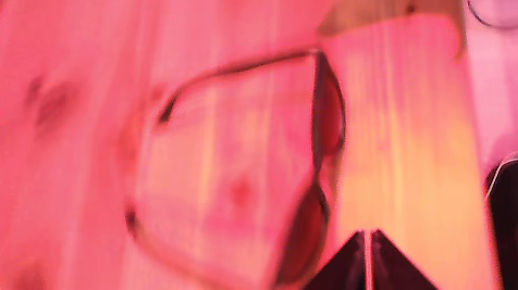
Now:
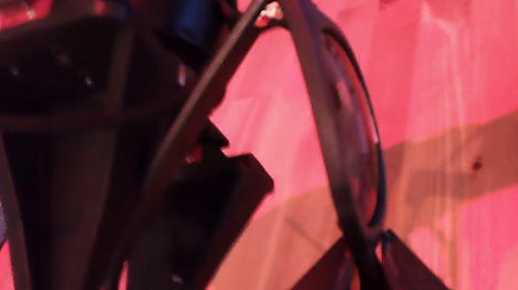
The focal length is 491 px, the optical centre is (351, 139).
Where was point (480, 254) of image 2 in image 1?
[420, 89]
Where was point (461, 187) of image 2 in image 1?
[398, 28]
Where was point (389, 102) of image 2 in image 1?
out of view
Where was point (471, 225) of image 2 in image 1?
[410, 64]
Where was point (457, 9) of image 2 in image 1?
out of view
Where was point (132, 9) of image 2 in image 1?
out of view
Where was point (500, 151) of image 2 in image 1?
out of view
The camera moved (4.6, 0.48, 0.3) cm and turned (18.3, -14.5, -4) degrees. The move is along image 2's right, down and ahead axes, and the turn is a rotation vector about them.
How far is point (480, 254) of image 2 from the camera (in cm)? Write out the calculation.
In image 1: (420, 89)
Lens distortion: small
Corrected for the turn = (420, 89) rotated by (-18.3, 14.5, 4) degrees = (556, 261)
Disparity in x = 556 - 480 = 76 px
Pixels from centre = 556 - 351 = 205 px
Depth = (focal length * move right - pixels from centre * move ahead) / disparity = (491 * 4.6 - 205 * 0.3) / 76 = (2258.6 - 61.5) / 76 = 2197.1 / 76 = 28.9 cm
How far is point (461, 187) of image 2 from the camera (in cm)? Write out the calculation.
In image 1: (398, 28)
Lens distortion: small
Corrected for the turn = (398, 28) rotated by (-18.3, 14.5, 4) degrees = (531, 194)
Disparity in x = 531 - 461 = 70 px
Pixels from centre = 531 - 351 = 180 px
Depth = (focal length * move right - pixels from centre * move ahead) / disparity = (491 * 4.6 - 180 * 0.3) / 70 = (2258.6 - 54) / 70 = 2204.6 / 70 = 31.5 cm
